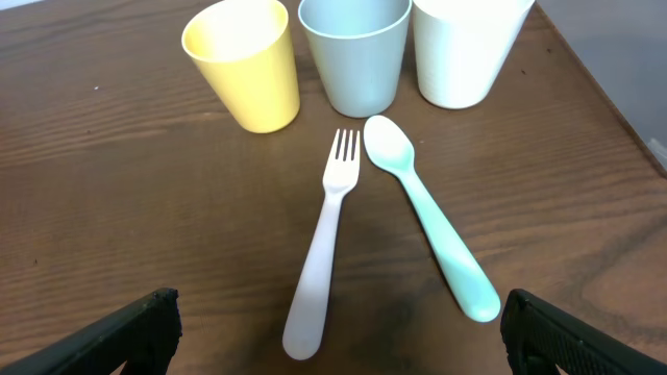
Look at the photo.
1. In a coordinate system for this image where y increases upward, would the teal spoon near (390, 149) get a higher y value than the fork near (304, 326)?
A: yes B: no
A
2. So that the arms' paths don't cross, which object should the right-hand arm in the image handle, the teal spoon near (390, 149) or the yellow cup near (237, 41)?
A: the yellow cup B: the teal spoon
B
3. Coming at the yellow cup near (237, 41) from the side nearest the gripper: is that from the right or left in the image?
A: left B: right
B
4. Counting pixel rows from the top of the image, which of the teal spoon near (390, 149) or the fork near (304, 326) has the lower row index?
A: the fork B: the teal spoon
B
